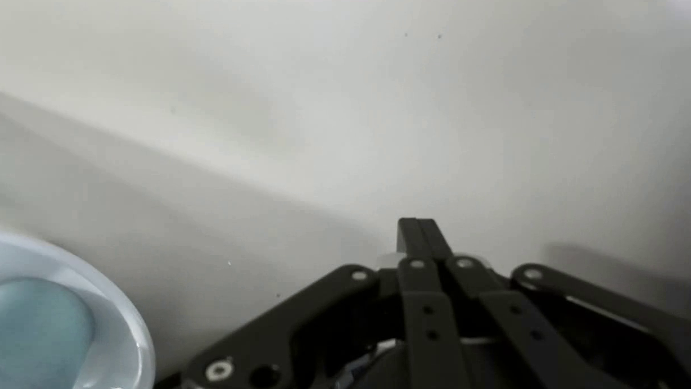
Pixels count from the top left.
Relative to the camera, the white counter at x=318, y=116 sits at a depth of 0.192 m.
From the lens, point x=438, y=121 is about 0.200 m away.
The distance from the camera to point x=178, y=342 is 0.233 m.
